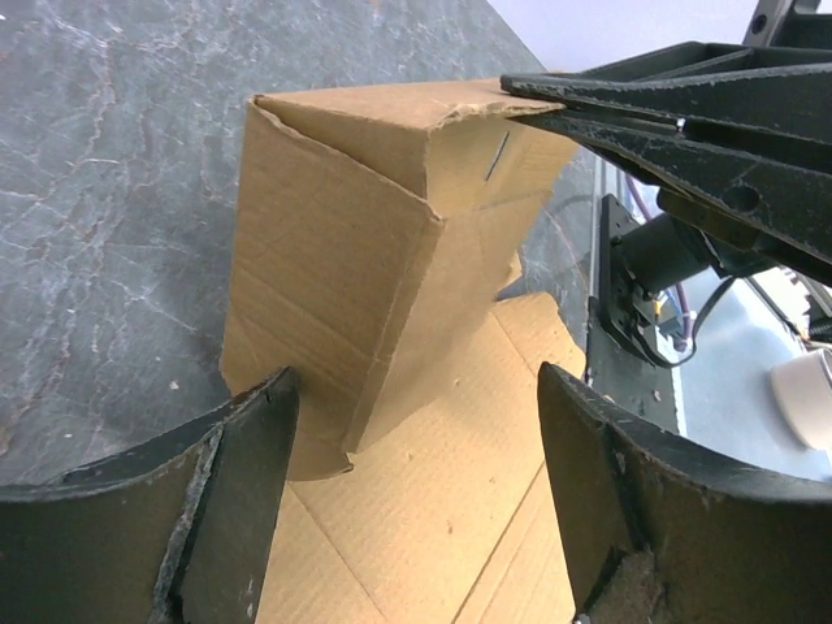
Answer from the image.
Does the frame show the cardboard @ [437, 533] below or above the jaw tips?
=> below
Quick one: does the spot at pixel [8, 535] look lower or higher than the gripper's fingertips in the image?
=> lower
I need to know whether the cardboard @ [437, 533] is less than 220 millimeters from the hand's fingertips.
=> yes
